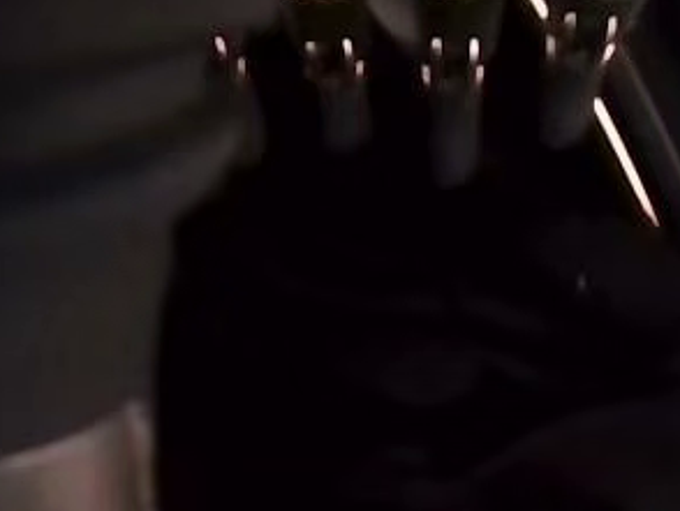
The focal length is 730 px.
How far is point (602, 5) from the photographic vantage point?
11.5 cm

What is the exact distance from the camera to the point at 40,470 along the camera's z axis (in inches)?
2.96

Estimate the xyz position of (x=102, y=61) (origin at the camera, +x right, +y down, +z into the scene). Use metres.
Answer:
(-0.018, -0.014, 0.057)

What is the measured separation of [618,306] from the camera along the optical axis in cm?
18.0

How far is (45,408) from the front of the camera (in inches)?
2.81

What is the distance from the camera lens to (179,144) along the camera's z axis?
2.58 inches

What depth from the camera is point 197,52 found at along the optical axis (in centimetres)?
6.4

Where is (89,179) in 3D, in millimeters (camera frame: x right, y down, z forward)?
(-20, -6, 60)

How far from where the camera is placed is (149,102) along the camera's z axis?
62 mm

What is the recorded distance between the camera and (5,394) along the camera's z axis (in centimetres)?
6.9

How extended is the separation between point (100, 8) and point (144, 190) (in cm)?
1.5

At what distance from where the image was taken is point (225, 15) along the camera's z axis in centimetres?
6.4

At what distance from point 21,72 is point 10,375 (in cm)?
2.9

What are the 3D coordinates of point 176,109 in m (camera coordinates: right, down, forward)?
(-0.014, -0.012, 0.065)

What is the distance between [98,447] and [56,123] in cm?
3.7
